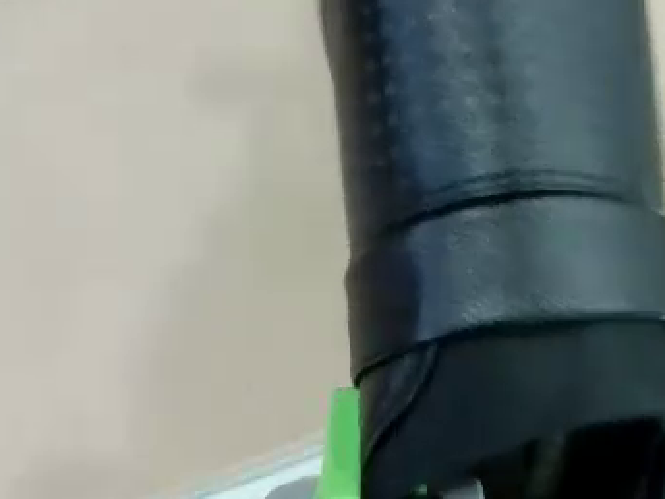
depth reading for the spot at pixel (x=530, y=310) (mm) = 100
the shoe at (x=493, y=111) range from camera (mm) = 108
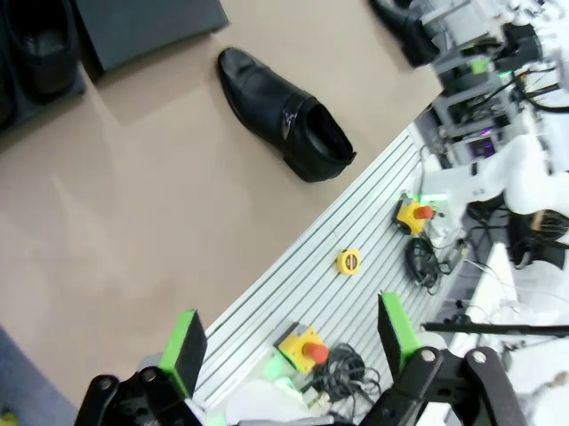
depth reading for the spot at pixel (x=316, y=354) (mm) = 578
the spot at pixel (x=20, y=163) range from camera (mm) = 308
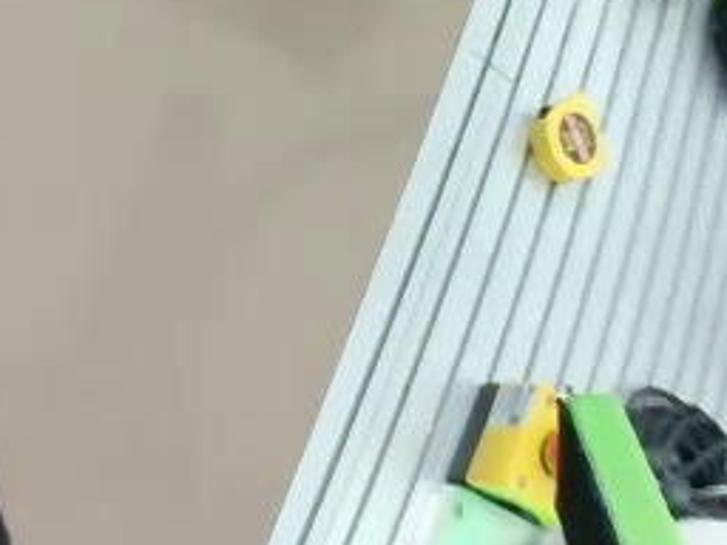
depth reading for the yellow tape measure at (x=569, y=137) (mm) = 744
the ribbed metal rail at (x=487, y=282) range from camera (mm) = 711
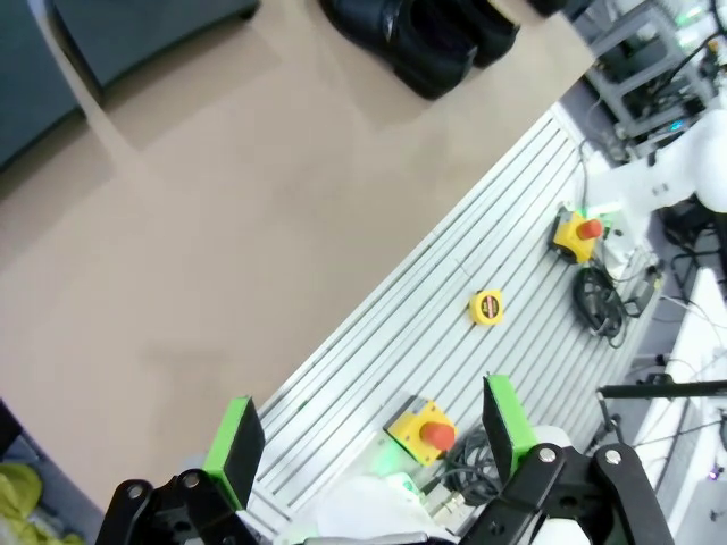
depth reading for the yellow tape measure at (x=487, y=304) (mm) = 673
the stand at (x=136, y=33) range from camera (mm) = 337
